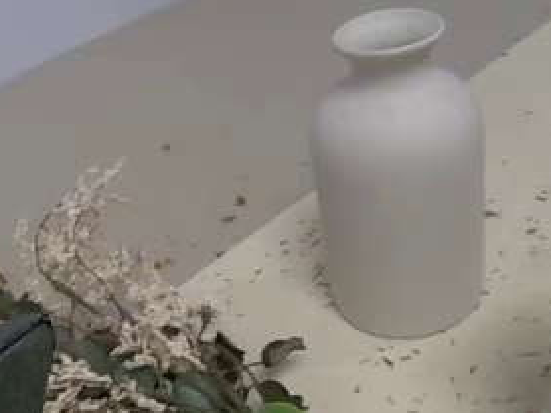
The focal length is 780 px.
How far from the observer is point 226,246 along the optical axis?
1.519ft

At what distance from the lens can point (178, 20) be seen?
81.5 centimetres

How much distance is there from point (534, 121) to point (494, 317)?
0.637 feet

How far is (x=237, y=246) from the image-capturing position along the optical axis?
0.459m

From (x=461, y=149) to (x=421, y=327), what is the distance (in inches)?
3.49

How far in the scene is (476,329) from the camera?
37.3cm

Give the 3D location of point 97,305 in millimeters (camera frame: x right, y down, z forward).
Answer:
(-74, 41, 321)

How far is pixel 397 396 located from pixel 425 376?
0.68 inches

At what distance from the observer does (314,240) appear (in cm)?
45.2

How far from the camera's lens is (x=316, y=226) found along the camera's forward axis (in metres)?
0.462

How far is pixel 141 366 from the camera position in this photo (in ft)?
0.988

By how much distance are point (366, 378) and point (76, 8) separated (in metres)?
0.547

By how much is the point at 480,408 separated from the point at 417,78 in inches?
5.54

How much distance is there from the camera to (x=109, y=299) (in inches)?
12.69

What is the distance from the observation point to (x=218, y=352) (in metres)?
0.325

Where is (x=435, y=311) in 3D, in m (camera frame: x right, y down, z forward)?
(0.074, 0.049, 0.365)

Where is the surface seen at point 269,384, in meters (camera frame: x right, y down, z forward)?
(-0.003, 0.077, 0.333)

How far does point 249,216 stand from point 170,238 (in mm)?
50
